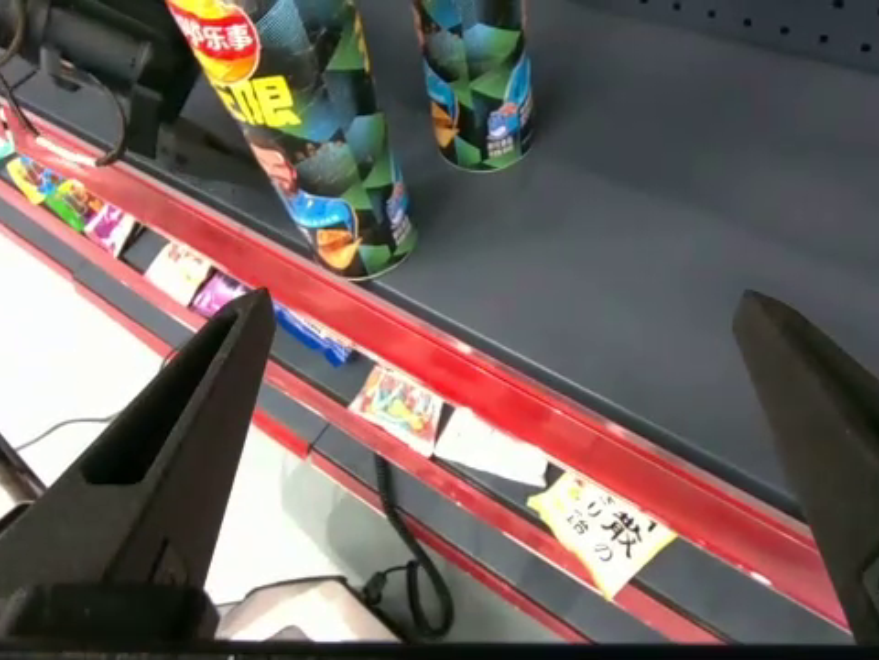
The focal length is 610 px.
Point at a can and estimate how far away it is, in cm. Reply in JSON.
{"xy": [281, 52], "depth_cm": 22.2}
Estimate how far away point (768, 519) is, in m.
0.267
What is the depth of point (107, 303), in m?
1.604
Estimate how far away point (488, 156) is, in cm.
37.6
